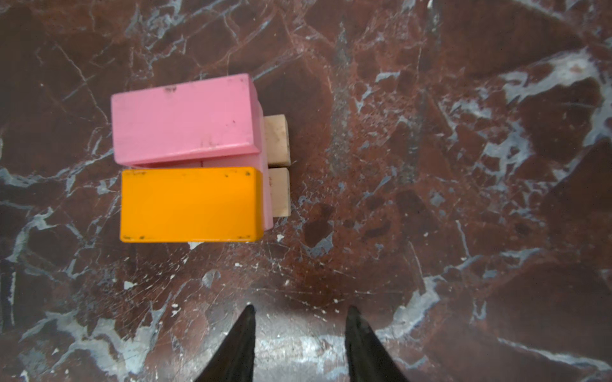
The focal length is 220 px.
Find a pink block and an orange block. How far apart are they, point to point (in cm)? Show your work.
Pink block: at (192, 120), depth ≈ 9.0 cm
Orange block: at (179, 204), depth ≈ 8.9 cm
Difference in the image plane ≈ 3.3 cm
Depth difference = 9.0 - 8.9 = 0.1 cm
Straight-line distance = sqrt(difference in the image plane^2 + depth difference^2) = sqrt(3.3^2 + 0.1^2) = 3.3 cm
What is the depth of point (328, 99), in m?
0.13
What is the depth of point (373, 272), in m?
0.12
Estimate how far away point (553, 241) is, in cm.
11.9
